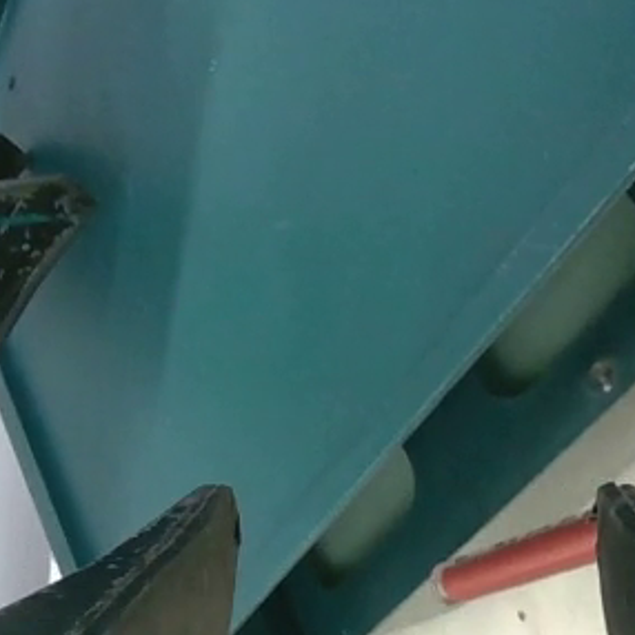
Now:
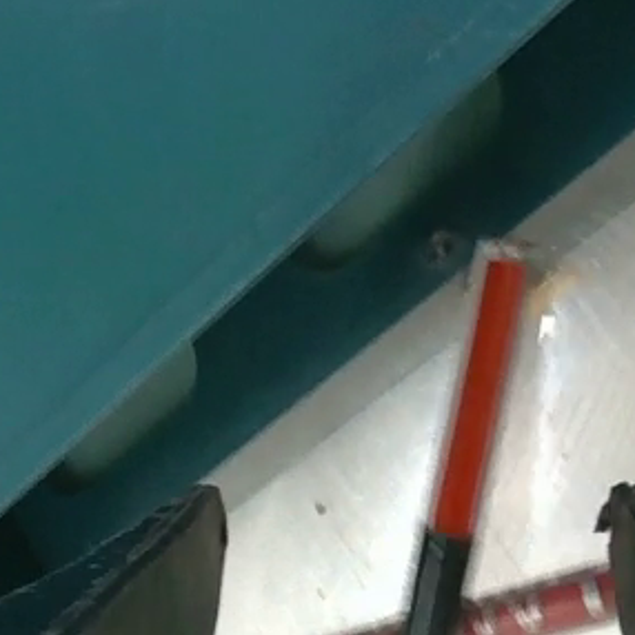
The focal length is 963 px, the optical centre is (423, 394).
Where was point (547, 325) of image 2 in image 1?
out of view
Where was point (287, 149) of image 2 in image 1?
[411, 342]
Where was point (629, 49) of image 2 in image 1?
out of view
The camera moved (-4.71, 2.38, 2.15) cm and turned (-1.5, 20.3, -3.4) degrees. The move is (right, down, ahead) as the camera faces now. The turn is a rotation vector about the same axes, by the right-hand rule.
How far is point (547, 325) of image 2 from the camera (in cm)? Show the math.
Same point in image 1: out of view, so can't triangulate
Estimated depth ~ 31.5 cm
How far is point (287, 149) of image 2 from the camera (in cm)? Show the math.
Same point in image 1: (411, 342)
Lens distortion: small
Corrected for the turn = (411, 342) rotated by (1.5, -20.3, 3.4) degrees = (57, 300)
Disparity in x = 57 - 287 = -230 px
Pixels from centre = 57 - 423 = -366 px
Depth = (focal length * move right - pixels from centre * move ahead) / disparity = (963 * (-4.71) - (-366) * 2.15) / (-230) = (-4535.73 - (-786.9)) / (-230) = -3748.83 / (-230) = 16.3 cm
